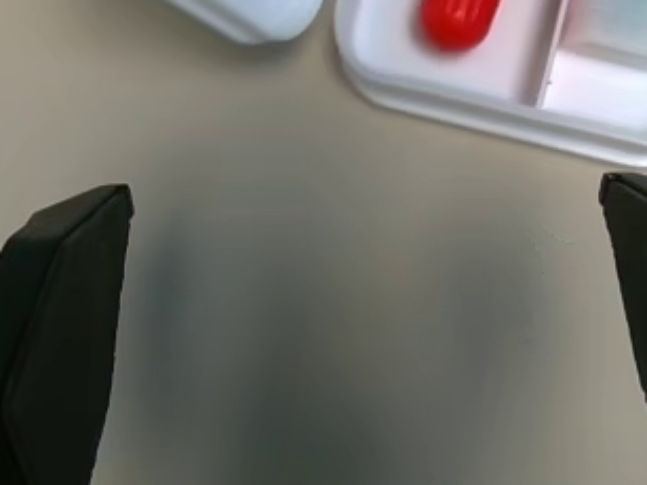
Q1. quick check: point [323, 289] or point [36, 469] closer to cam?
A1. Point [36, 469]

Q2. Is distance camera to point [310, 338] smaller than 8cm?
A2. No

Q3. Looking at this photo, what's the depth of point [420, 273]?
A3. 18.4cm

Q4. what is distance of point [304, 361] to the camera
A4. 18.4cm

